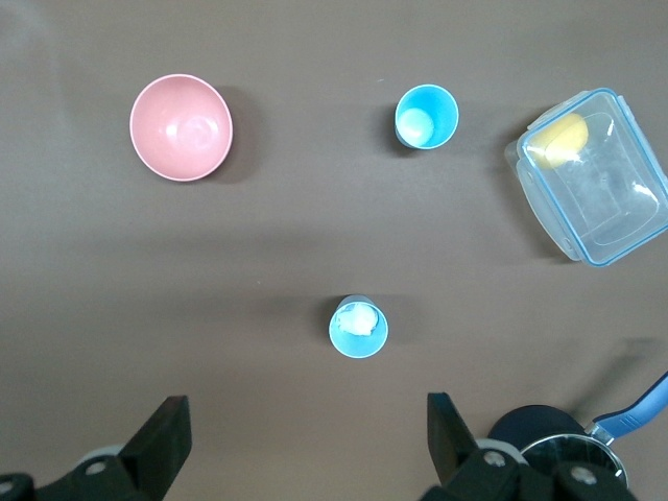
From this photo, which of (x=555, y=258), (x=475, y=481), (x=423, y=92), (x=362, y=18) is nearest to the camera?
(x=475, y=481)

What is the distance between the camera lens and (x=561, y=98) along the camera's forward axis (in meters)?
0.559

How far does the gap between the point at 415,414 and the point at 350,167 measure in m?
0.393

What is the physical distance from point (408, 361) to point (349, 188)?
0.278 m

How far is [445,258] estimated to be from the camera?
0.594 metres

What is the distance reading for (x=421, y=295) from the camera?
60.3 cm

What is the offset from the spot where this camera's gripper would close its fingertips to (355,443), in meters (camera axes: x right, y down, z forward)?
(0.041, 0.243, 0.474)

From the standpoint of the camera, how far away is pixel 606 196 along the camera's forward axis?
0.522 metres

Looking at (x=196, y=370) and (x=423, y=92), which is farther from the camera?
(x=196, y=370)

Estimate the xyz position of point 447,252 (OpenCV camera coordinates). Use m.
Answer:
(0.163, 0.000, 0.592)

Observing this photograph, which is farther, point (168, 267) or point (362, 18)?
point (168, 267)

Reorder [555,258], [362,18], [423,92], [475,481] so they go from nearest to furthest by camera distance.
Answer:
1. [475,481]
2. [423,92]
3. [362,18]
4. [555,258]

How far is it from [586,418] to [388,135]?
532mm

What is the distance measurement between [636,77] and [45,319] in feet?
3.055

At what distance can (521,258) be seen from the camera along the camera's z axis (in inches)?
23.29

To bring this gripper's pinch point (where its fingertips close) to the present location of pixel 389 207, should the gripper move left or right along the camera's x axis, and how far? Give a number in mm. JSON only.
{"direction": "right", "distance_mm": 88}

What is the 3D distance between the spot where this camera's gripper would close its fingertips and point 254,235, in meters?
0.452

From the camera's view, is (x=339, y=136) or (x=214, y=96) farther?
(x=339, y=136)

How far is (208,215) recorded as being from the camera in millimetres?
591

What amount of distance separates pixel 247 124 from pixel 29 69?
1.037ft

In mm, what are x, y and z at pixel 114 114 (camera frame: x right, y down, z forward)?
(-317, -197, 572)

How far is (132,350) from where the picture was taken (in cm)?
62.2

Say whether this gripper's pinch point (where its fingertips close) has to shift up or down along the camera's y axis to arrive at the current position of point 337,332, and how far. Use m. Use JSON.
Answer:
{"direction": "down", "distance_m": 0.053}

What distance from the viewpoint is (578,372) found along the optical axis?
2.015 ft

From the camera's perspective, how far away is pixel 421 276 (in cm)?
59.8

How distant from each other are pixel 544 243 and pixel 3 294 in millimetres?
817

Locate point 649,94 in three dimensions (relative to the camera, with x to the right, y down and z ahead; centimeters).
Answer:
(43.5, -21.9, 55.5)
